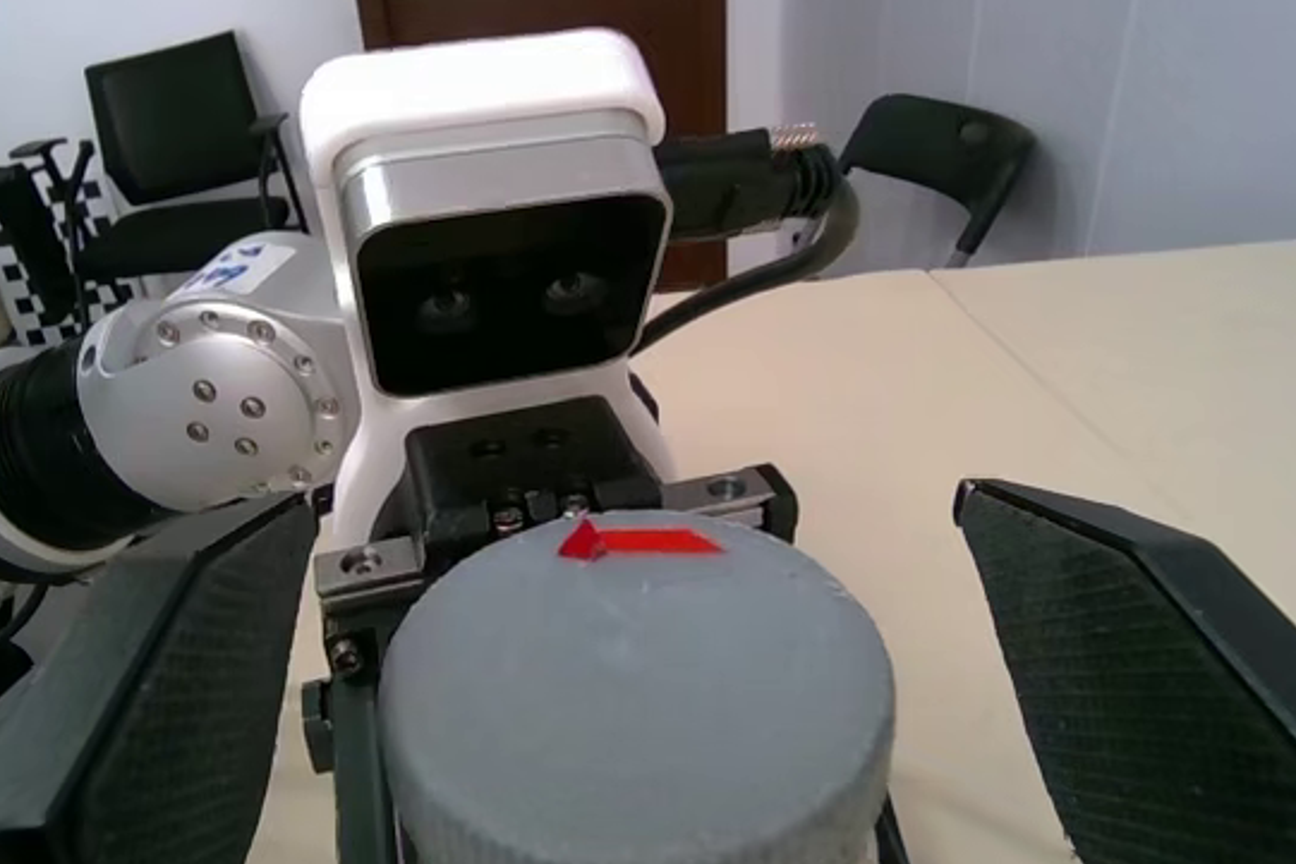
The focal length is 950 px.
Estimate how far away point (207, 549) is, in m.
0.08
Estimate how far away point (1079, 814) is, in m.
0.08
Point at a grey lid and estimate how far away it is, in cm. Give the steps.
Pixel: (638, 743)
Endpoints: (384, 726), (892, 726)
Apparent size = 892 - 384 = 508 px
Real size ≈ 4.8 cm
Distance from the camera = focal length * real size / apparent size = 950 * 4.8 / 508 = 9.0 cm
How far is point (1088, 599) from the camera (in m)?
0.08
